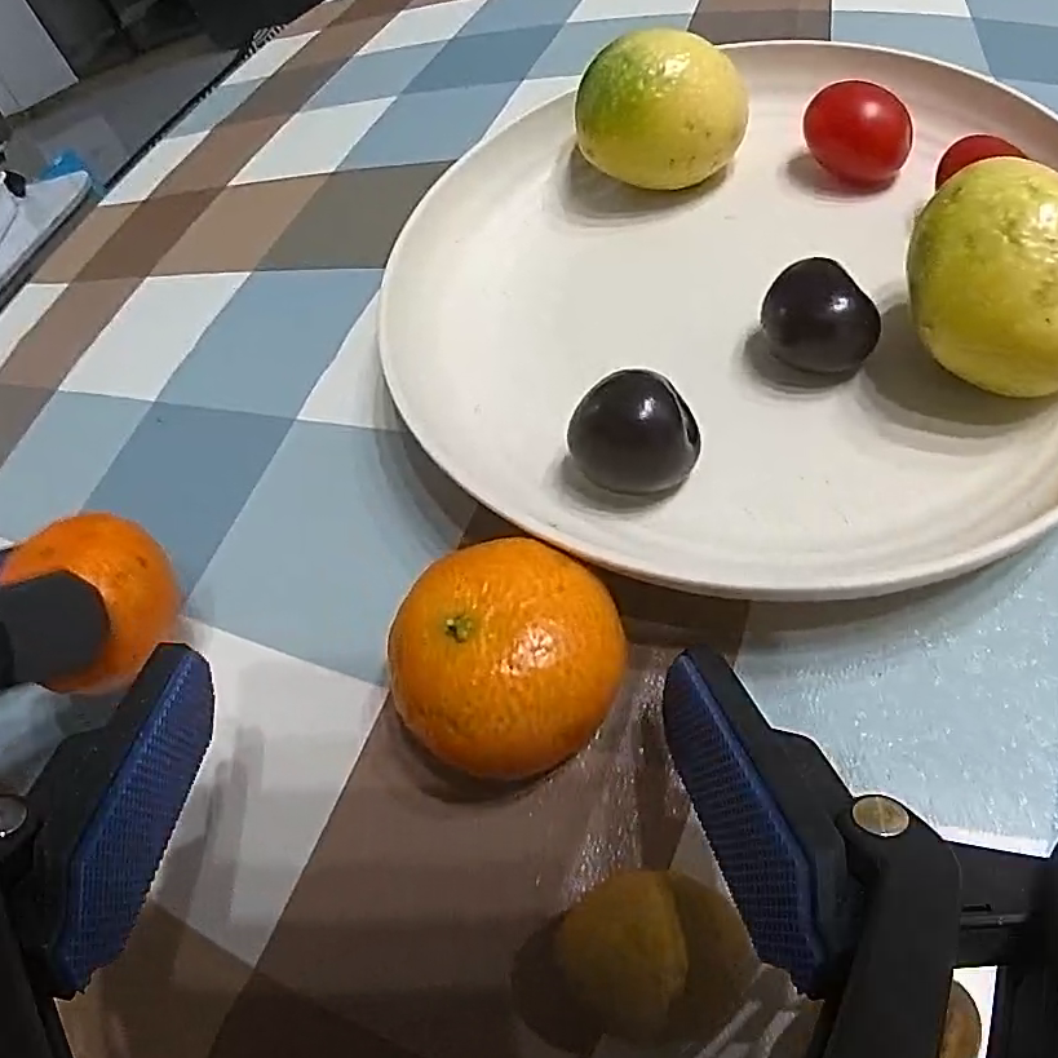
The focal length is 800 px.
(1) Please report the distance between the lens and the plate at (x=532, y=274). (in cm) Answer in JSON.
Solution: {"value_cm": 21.8}
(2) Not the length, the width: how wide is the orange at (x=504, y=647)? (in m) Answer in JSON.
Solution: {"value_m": 0.038}
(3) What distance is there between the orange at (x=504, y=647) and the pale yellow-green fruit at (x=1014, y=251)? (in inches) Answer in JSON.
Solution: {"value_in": 4.5}
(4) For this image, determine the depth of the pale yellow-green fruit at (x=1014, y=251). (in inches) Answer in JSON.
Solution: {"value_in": 4.4}
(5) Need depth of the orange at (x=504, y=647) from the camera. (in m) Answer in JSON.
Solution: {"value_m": 0.119}
